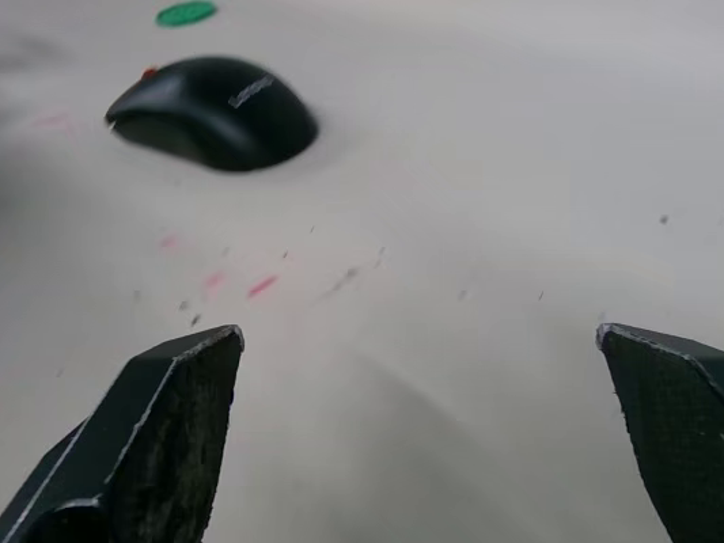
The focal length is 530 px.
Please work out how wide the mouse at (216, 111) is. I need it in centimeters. Around 5.6 centimeters, I'd say.
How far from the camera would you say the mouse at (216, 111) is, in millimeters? 255 millimeters from the camera.
